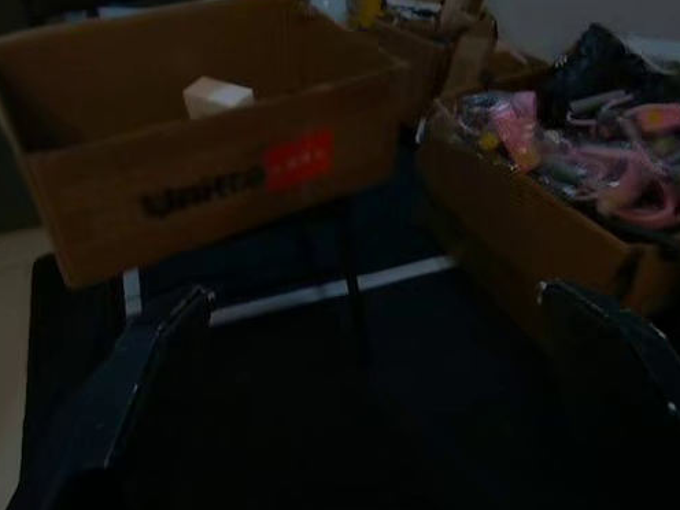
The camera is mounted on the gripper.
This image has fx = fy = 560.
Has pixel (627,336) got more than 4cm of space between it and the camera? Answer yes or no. yes
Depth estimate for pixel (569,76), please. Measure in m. 1.039m
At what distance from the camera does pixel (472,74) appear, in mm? 1263mm
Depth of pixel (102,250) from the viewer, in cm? 57.0cm
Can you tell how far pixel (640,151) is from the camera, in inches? 33.8in
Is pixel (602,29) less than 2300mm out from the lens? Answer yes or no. yes
